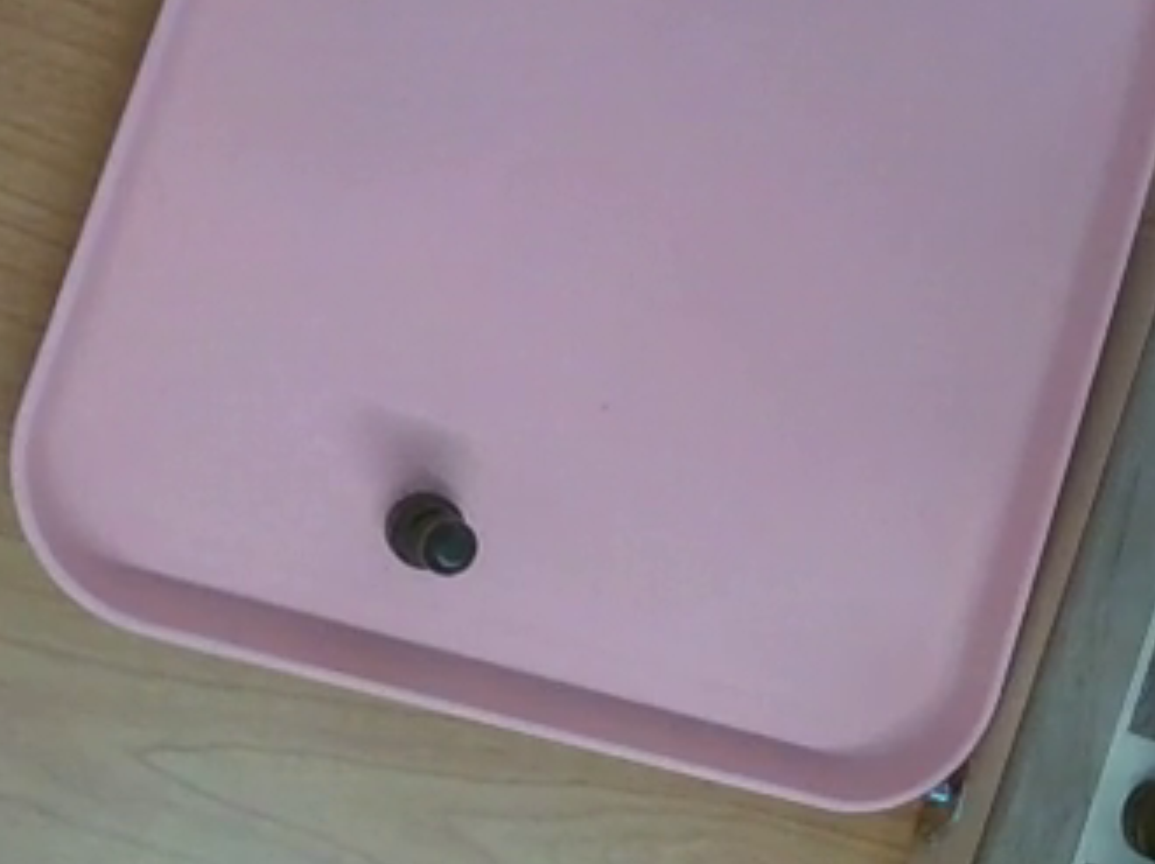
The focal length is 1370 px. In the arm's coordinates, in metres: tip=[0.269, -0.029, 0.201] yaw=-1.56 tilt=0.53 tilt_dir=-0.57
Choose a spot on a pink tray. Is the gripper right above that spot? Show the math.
Pink tray: at (649, 110)
Going straight down, the gripper lands at: (261, 504)
Error right in the picture ≈ 0.082 m
Error up in the picture ≈ 0.082 m
Picture right, in the arm's axes = (cos(yaw), sin(yaw)) = (cos(-1.56), sin(-1.56)) = (0.011, -1.000)
Picture up, in the arm's axes = (-sin(yaw), cos(yaw)) = (1.000, 0.011)
Move = error right * picture right + error up * picture up = 0.082 * (0.011, -1.000) + 0.082 * (1.000, 0.011) = (0.083, -0.081) m
Target = tip + move = (0.269, -0.029) + (0.083, -0.081) = (0.352, -0.110) m
Distance to move = sqrt(0.083^2 + (-0.081)^2) = 0.116 m
Lined up (within 0.02 m)? 0.116 >= 0.02, so no
